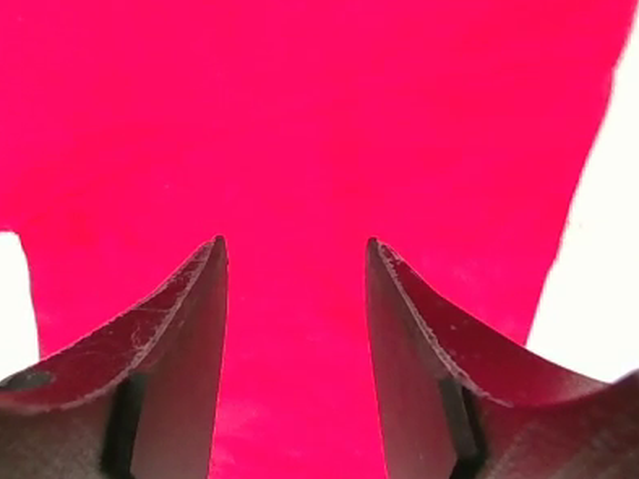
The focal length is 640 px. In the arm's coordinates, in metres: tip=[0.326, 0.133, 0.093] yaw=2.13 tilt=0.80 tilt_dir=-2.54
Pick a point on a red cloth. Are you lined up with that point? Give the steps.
Red cloth: at (114, 20)
Where the gripper would land if it went straight down: (305, 210)
Error right in the image ≈ -0.067 m
Error up in the image ≈ 0.069 m
Image right, in the arm's axes = (cos(yaw), sin(yaw)) = (cos(2.13), sin(2.13)) = (-0.531, 0.848)
Image up, in the arm's axes = (-sin(yaw), cos(yaw)) = (-0.848, -0.531)
Move = error right * image right + error up * image up = -0.067 * (-0.531, 0.848) + 0.069 * (-0.848, -0.531) = (-0.023, -0.093) m
Target = tip + move = (0.326, 0.133) + (-0.023, -0.093) = (0.303, 0.040) m
Length of the move = sqrt((-0.023)^2 + (-0.093)^2) = 0.096 m
Lined up (within 0.02 m)? 0.096 >= 0.02, so no
